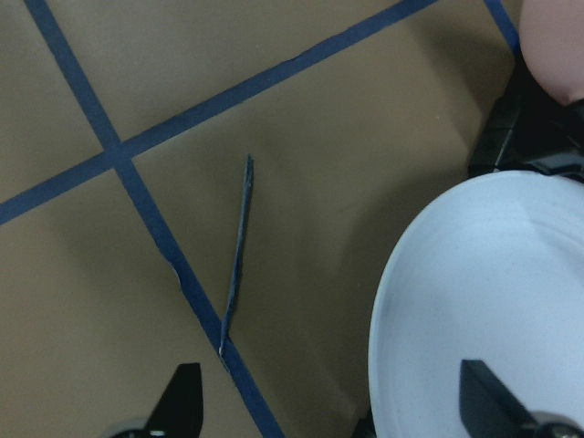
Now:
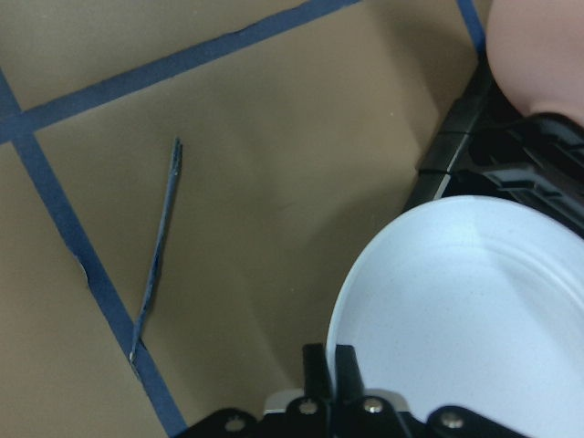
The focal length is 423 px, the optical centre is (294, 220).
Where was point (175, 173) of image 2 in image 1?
[249, 185]
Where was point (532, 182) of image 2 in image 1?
[578, 166]
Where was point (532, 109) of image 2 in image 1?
[571, 98]
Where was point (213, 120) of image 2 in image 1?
[278, 137]
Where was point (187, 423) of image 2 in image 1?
[272, 413]
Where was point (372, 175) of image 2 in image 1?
[425, 175]
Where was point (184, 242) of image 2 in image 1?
[260, 245]
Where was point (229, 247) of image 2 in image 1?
[300, 248]
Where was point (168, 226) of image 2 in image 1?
[245, 232]
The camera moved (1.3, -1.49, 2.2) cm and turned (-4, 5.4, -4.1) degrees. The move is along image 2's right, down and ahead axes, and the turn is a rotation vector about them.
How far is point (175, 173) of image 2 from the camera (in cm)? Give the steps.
In image 1: (249, 185)
Lens distortion: small
Without the rotation = (249, 185) rotated by (4, -5.4, 4.1) degrees = (211, 150)
Parallax in x = 211 - 175 = 36 px
Pixels from centre = 211 - 294 = -83 px
Depth = (focal length * move right - pixels from centre * move ahead) / parallax = (423 * 1.3 - (-83) * 2.2) / 36 = (549.9 - (-182.6)) / 36 = 732.5 / 36 = 20.3 cm
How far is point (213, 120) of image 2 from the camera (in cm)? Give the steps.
In image 1: (278, 137)
Lens distortion: small
Without the rotation = (278, 137) rotated by (4, -5.4, 4.1) degrees = (244, 103)
Parallax in x = 244 - 213 = 31 px
Pixels from centre = 244 - 294 = -50 px
Depth = (focal length * move right - pixels from centre * move ahead) / parallax = (423 * 1.3 - (-50) * 2.2) / 31 = (549.9 - (-110)) / 31 = 659.9 / 31 = 21.3 cm
